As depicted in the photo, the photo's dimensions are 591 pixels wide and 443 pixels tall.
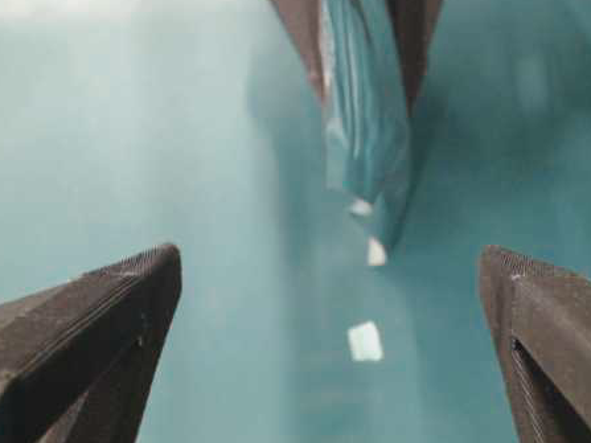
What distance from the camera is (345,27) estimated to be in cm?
24.3

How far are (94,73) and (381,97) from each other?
19.6cm

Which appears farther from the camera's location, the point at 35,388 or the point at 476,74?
the point at 476,74

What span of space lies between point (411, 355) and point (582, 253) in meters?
0.086

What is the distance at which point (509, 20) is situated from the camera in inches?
15.49

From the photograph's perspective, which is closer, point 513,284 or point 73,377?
point 73,377

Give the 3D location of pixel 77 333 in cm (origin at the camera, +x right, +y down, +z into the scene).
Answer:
(-2.7, 1.4, 10.9)

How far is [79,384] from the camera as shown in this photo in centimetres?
11.0

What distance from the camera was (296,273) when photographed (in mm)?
378

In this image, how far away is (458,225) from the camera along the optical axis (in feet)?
1.230

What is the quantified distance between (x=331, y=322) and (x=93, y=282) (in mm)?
249

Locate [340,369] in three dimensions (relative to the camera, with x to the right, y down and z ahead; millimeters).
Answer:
(19, 63, 366)

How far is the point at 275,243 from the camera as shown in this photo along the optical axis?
381 mm

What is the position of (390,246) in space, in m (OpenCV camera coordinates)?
(0.042, 0.011, 0.376)

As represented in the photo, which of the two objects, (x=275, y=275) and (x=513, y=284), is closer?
(x=513, y=284)

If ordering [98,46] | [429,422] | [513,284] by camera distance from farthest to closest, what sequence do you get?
[98,46] > [429,422] > [513,284]

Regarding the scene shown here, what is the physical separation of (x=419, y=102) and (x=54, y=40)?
175 millimetres

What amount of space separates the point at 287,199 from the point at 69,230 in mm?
99

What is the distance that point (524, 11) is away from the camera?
39.4cm

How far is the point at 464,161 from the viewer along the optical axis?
381mm

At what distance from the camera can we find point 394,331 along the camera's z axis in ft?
1.205

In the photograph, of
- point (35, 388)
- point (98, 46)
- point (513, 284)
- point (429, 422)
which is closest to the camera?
point (35, 388)

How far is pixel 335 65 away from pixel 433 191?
161mm
